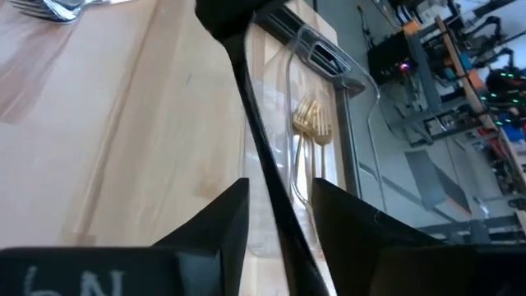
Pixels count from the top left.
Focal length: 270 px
[request] How much more forward travel do the fingers need to be level with the pale-handled silver fork? Reply in plain English.
[reply] I'd say 15.5 centimeters.
[request] In the tool frame, what's the up-or-down component of the offset to the pale-handled silver fork from the tool axis? Reply in plain English.
[reply] 8.0 centimeters up in the tool frame.
[request] Does the pale-handled silver fork lie on the left-hand or right-hand side of the gripper? Reply in plain English.
[reply] The pale-handled silver fork? left.
